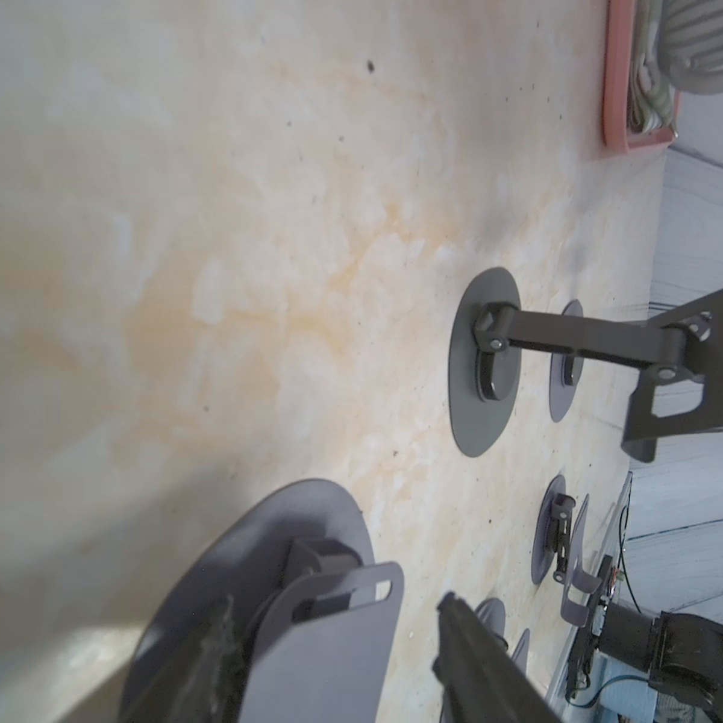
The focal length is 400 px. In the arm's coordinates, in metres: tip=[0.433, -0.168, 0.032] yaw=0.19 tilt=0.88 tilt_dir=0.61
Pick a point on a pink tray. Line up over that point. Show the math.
Pink tray: pixel (616, 82)
Where the gripper would land: (311, 602)
Offset right in the image ~ 0.286 m
Offset up in the image ~ 0.209 m
Image right, in the arm's axes = (cos(yaw), sin(yaw)) = (cos(0.19), sin(0.19)) = (0.982, 0.189)
Image up, in the arm's axes = (-sin(yaw), cos(yaw)) = (-0.189, 0.982)
Move = offset right * image right + offset up * image up = 0.286 * (0.982, 0.189) + 0.209 * (-0.189, 0.982) = (0.241, 0.259) m
Goal = tip + move = (0.433, -0.168) + (0.241, 0.259) = (0.674, 0.091) m
Distance to move = sqrt(0.241**2 + 0.259**2) = 0.354 m
Already lined up (within 0.02 m)? 0.354 >= 0.02, so no
